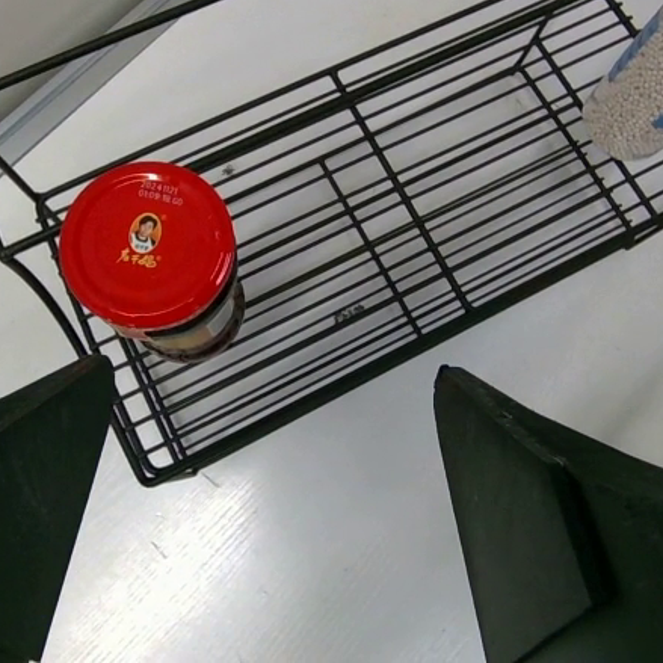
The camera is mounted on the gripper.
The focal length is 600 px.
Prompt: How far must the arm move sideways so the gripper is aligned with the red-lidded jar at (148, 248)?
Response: 4.9 centimeters to the left.

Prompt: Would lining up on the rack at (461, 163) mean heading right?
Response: Yep.

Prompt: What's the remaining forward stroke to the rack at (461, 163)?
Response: 35.9 centimeters.

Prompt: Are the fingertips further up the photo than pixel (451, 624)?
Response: Yep.

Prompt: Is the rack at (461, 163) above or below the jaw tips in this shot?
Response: Above.

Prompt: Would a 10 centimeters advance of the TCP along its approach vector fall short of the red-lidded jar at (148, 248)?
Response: Nope.

